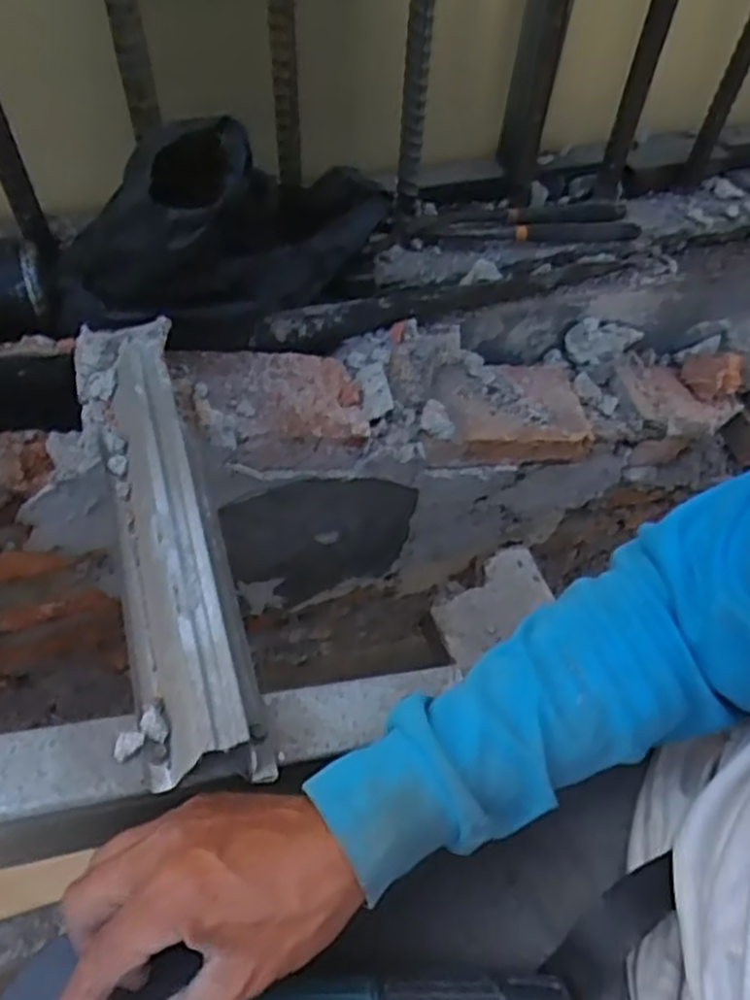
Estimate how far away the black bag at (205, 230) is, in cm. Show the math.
Edges: (73, 240), (369, 238)
Real size ≈ 21.0 cm
Size in pixels = √((369 - 73)² + (240 - 238)²) = 296 px
Focal length ≈ 750 px
Depth = focal length · real size / size in pixels = 750 · 21.0 / 296 = 53.2 cm
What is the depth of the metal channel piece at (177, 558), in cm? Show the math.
Edges: (134, 327), (207, 752)
Real size ≈ 25.5 cm
Size in pixels = √((207 - 134)² + (752 - 327)²) = 431 px
Depth = focal length · real size / size in pixels = 750 · 25.5 / 431 = 44.4 cm
